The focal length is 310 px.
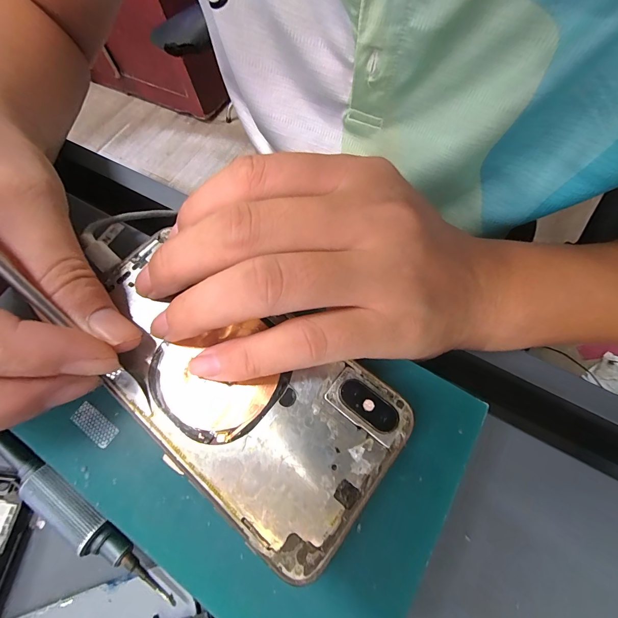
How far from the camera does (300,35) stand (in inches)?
7.84

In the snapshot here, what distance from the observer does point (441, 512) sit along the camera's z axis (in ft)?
0.344

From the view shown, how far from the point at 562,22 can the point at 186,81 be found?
132.2 cm

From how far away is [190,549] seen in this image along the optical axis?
104 millimetres

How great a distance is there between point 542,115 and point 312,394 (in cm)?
20.4

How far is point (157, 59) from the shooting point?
3.542ft

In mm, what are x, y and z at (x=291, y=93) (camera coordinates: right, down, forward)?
(-13, -166, 235)

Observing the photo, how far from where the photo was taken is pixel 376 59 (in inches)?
7.31

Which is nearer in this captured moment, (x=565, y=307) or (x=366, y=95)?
(x=565, y=307)

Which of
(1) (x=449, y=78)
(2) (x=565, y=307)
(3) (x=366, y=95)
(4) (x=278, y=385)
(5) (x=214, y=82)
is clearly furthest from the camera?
(5) (x=214, y=82)

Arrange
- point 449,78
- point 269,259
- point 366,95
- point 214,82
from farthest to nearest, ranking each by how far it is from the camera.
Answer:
point 214,82
point 366,95
point 449,78
point 269,259

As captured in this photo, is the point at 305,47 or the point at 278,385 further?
the point at 305,47

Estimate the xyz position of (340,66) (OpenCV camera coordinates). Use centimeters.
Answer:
(2.2, -16.6, 20.9)

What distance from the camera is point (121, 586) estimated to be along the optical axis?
11.3 centimetres

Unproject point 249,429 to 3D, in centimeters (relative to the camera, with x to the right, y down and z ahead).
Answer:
(-2.2, 4.4, 11.1)

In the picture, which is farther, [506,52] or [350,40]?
[350,40]

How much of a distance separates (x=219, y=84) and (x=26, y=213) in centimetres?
137.8

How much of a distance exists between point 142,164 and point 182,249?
1310mm

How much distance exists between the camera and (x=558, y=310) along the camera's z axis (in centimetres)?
16.0

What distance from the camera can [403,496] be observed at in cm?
10.7

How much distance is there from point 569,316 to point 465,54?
155 mm

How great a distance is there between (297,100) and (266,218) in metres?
0.192

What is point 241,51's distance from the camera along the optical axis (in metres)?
0.215
